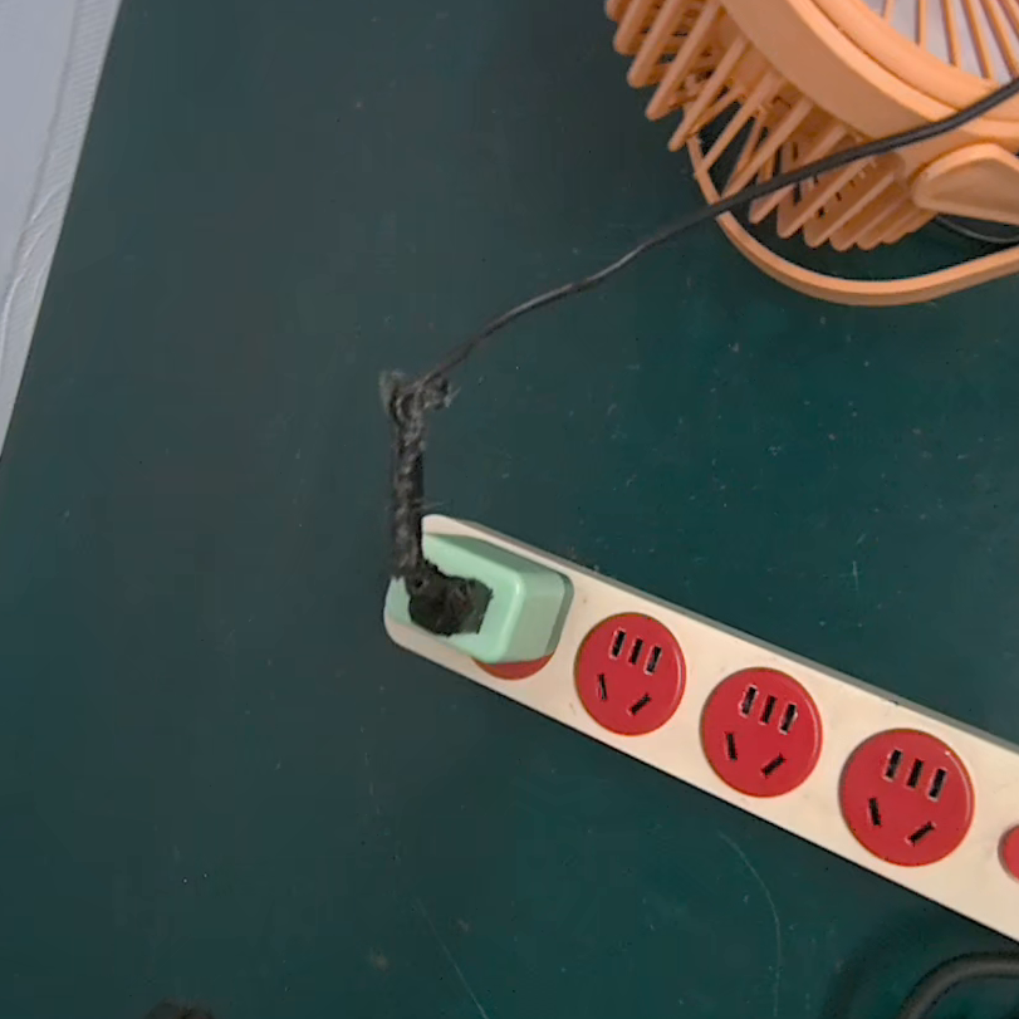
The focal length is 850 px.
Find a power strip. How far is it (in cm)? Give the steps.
Position in the image: (959, 816)
Edges: (745, 810), (812, 664)
Span in pixels = √((812 − 745)² + (810 − 664)²) = 161 px
Physical span ≈ 4.6 cm
Distance = focal length × physical span / span in pixels = 850 × 4.6 / 161 = 24.3 cm
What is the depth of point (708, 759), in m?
0.260
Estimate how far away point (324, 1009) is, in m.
0.326
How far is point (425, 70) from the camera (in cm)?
33.2
